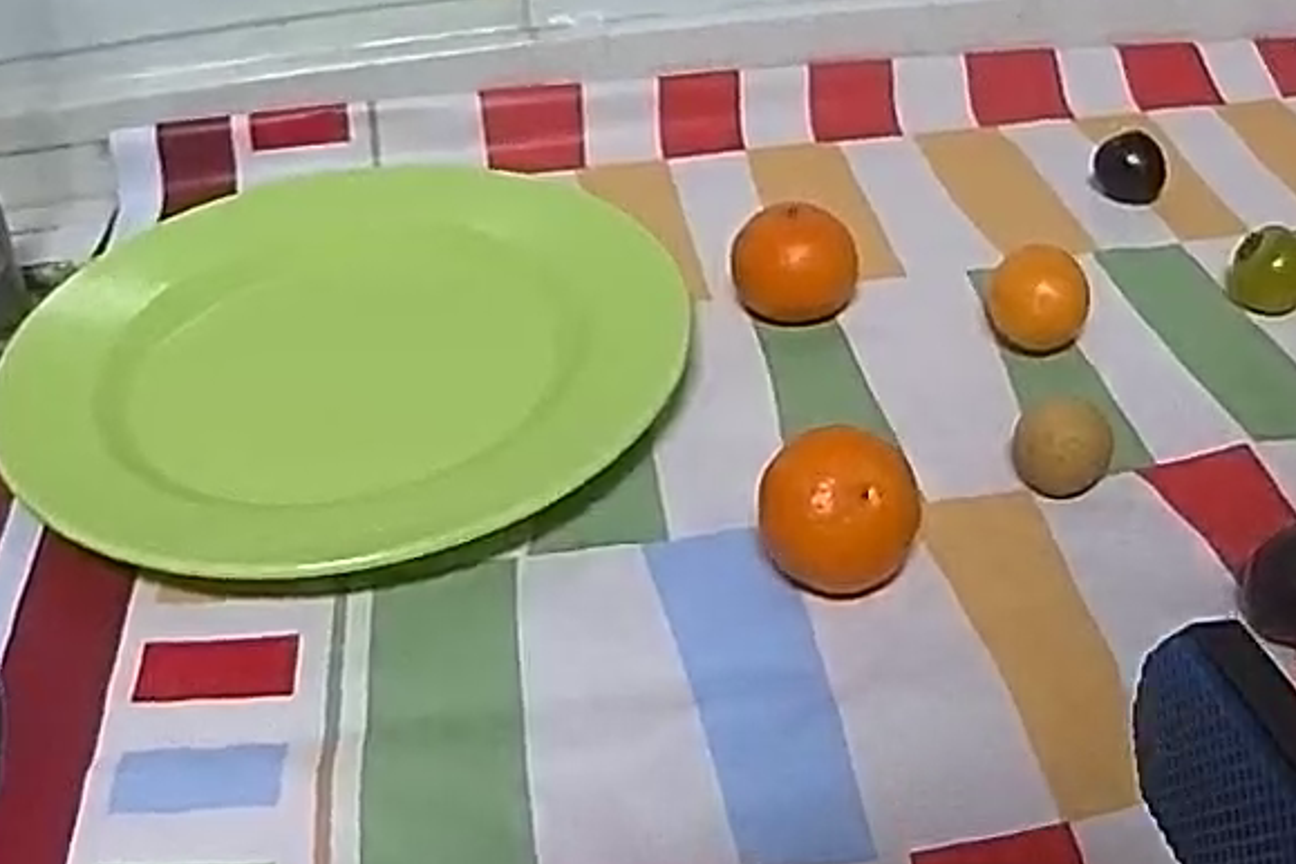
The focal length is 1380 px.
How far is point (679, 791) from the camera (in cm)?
28.1
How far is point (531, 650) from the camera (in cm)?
32.2
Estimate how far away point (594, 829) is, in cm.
27.3
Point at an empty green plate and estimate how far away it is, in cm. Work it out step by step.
Pixel: (341, 370)
Opposite edges: (5, 488), (674, 259)
Apparent span = √((674 - 5)² + (488 - 259)²) = 707 px
True span ≈ 21.8 cm
Depth = focal length × true span / apparent span = 1380 × 21.8 / 707 = 42.6 cm
